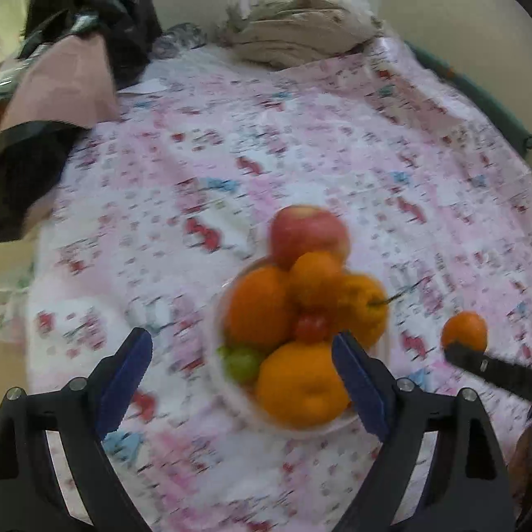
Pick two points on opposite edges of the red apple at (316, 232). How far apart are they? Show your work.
Real size ≈ 7.5 cm
Edge pixels: (268, 241), (347, 227)
Apparent size = sqrt((347 - 268)^2 + (241 - 227)^2) = 80 px
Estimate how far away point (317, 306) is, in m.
0.19
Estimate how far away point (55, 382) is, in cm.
20.4
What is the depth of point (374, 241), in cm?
32.3
